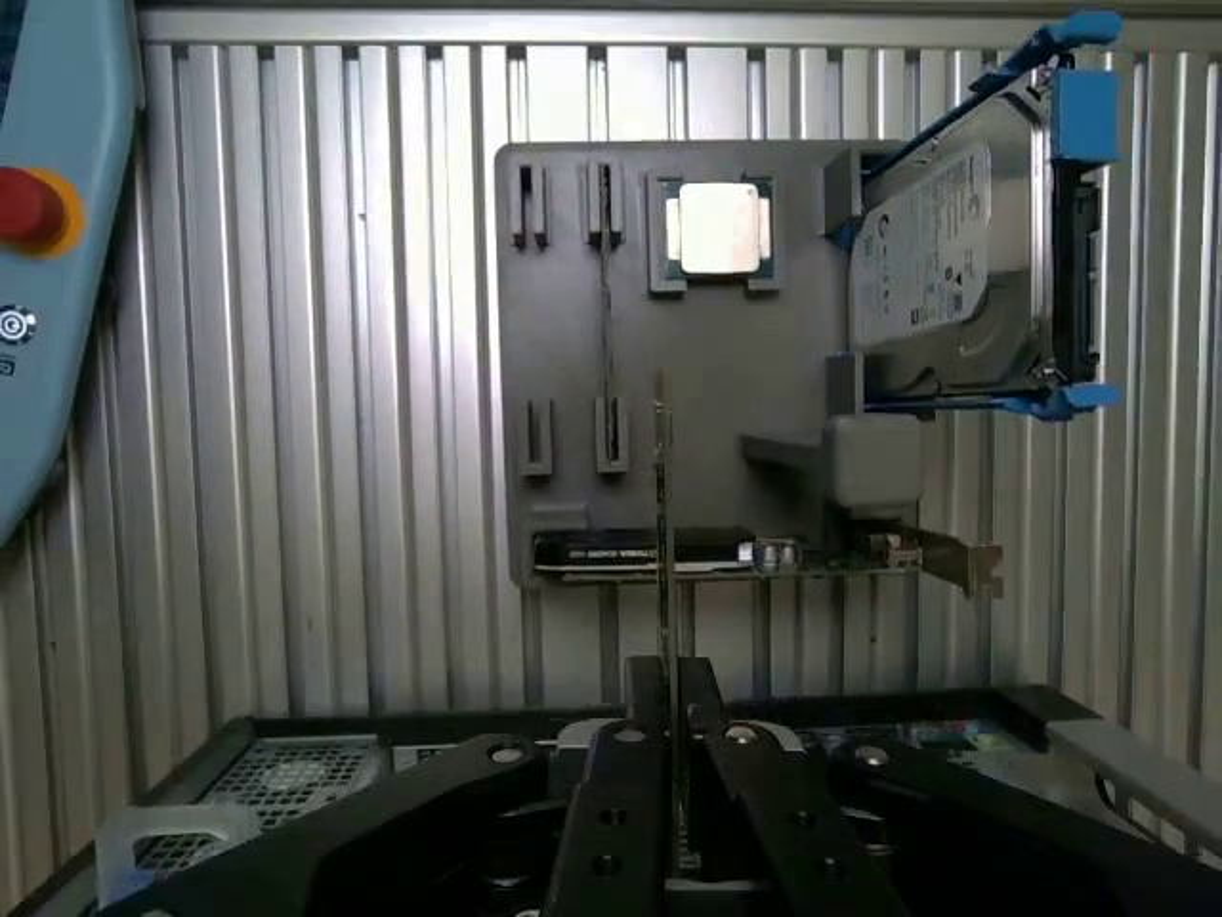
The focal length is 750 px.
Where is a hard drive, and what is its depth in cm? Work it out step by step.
Pixel: (969, 304)
Edge pixels: (973, 111), (973, 394)
Apparent size = 394 - 111 = 283 px
True size: about 9.8 cm
Depth = focal length * true size / apparent size = 750 * 9.8 / 283 = 26.0 cm
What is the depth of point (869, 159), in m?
0.338
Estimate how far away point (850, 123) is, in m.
0.376
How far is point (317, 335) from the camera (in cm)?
36.8
